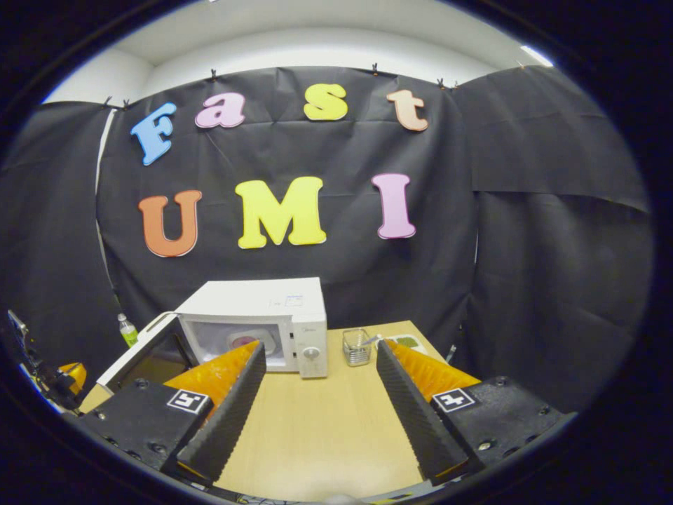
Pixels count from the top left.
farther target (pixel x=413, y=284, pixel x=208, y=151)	pixel x=413, y=284
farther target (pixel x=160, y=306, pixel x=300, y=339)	pixel x=160, y=306
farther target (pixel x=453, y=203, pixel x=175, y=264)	pixel x=453, y=203
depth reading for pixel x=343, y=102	76.4 centimetres
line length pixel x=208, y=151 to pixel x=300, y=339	86.0 centimetres
